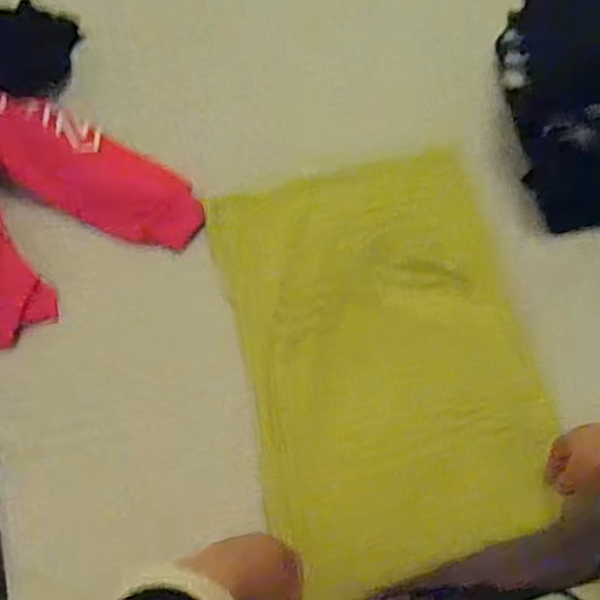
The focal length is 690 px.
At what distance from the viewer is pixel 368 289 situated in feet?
2.422

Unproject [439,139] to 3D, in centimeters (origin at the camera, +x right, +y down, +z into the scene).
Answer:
(33.0, -36.7, 162.9)

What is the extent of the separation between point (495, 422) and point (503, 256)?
213 millimetres

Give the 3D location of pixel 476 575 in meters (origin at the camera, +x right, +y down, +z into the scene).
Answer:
(0.165, 0.259, 0.610)

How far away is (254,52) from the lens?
5.230 feet

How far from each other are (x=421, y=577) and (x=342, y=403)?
18.5 cm

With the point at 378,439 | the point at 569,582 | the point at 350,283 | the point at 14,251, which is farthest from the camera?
the point at 14,251

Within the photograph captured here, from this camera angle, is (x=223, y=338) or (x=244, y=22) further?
(x=244, y=22)

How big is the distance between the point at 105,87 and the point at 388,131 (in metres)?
0.607

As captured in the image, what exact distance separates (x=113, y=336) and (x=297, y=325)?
0.236 meters

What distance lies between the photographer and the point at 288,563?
544 millimetres

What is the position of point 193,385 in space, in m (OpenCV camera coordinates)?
(-0.118, 0.103, 0.840)

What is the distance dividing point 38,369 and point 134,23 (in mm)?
902

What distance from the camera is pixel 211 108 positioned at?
158.0 cm

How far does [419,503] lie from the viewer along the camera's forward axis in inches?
25.44

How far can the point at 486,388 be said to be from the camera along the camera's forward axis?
66.7 cm

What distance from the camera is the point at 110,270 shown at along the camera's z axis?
845 mm

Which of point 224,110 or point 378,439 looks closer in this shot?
point 378,439

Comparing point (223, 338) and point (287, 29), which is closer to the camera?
point (223, 338)

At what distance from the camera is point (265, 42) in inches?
62.98

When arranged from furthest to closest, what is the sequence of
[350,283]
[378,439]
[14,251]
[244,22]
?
[244,22] > [14,251] > [350,283] > [378,439]

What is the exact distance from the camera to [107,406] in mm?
817

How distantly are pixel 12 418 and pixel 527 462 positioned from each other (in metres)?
0.531
